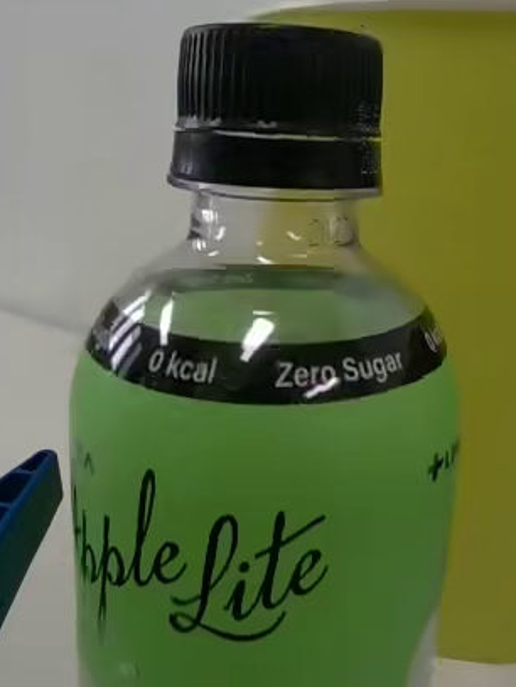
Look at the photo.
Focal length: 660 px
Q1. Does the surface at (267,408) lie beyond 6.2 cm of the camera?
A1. Yes.

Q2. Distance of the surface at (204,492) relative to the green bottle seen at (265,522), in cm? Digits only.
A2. 0.8

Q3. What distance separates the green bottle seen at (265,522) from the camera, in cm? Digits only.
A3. 8.4

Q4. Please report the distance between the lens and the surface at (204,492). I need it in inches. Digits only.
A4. 3.3

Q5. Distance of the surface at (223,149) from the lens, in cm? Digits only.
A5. 8.6

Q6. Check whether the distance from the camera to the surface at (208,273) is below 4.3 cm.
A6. No.

